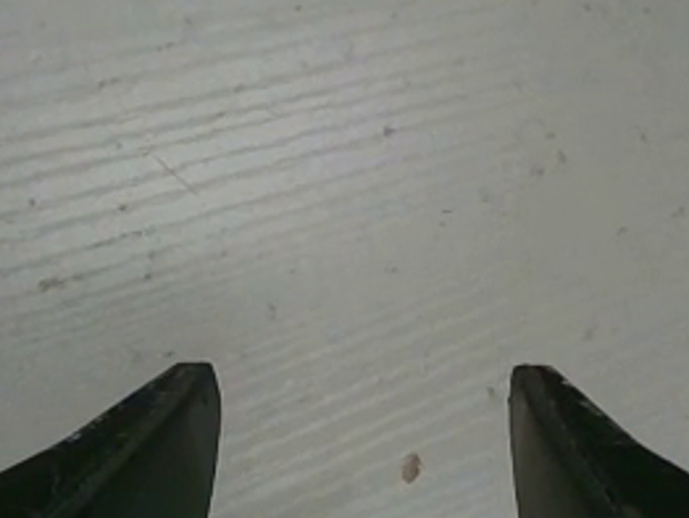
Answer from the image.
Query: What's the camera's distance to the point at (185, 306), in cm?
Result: 19.3 centimeters
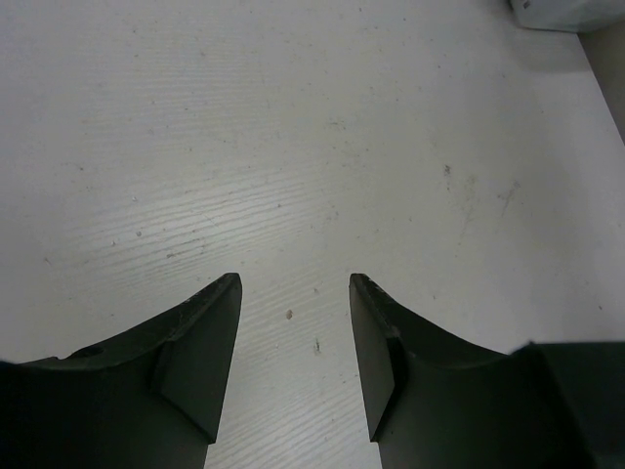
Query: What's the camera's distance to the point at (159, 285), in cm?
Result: 20.4 centimeters
